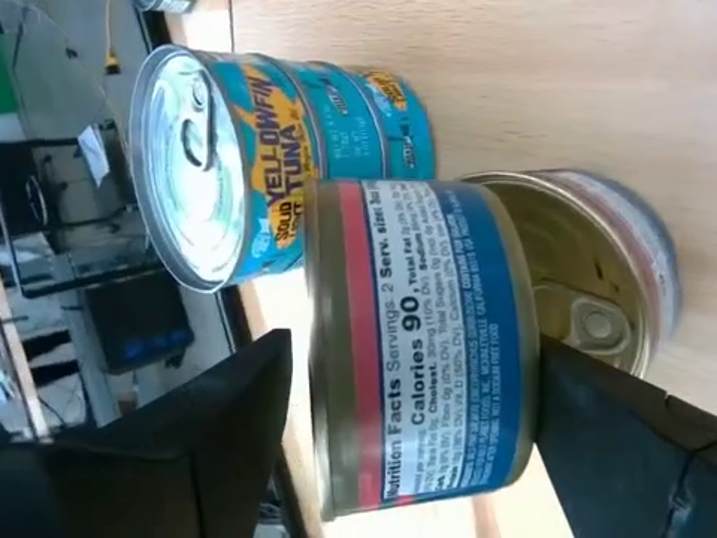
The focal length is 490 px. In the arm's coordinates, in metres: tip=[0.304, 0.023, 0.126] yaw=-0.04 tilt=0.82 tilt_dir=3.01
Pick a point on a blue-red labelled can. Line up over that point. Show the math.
Blue-red labelled can: at (417, 344)
Where the gripper would land: (405, 357)
Gap right in the image ≈ 0.015 m
Gap up in the image ≈ 0.013 m
Image right, in the arm's axes = (cos(yaw), sin(yaw)) = (cos(-0.04), sin(-0.04)) = (0.999, -0.040)
Image up, in the arm's axes = (-sin(yaw), cos(yaw)) = (0.040, 0.999)
Move = gap right × image right + gap up × image up = 0.015 × (0.999, -0.040) + 0.013 × (0.040, 0.999) = (0.016, 0.012) m
Target = tip + move = (0.304, 0.023) + (0.016, 0.012) = (0.320, 0.035) m
Distance to move = √(0.016² + 0.012²) = 0.02000 m
Lined up already (within 0.02 m)? 0.02000 ≥ 0.02, so no
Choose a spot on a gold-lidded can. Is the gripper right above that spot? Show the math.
Gold-lidded can: at (595, 299)
Where the gripper would land: (405, 357)
Gap right in the image ≈ 0.021 m
Gap up in the image ≈ 0.007 m
Image right, in the arm's axes = (cos(yaw), sin(yaw)) = (cos(-0.04), sin(-0.04)) = (0.999, -0.040)
Image up, in the arm's axes = (-sin(yaw), cos(yaw)) = (0.040, 0.999)
Move = gap right × image right + gap up × image up = 0.021 × (0.999, -0.040) + 0.007 × (0.040, 0.999) = (0.021, 0.006) m
Target = tip + move = (0.304, 0.023) + (0.021, 0.006) = (0.325, 0.029) m
Distance to move = √(0.021² + 0.006²) = 0.022 m
Lined up (within 0.02 m)? 0.022 ≥ 0.02, so no
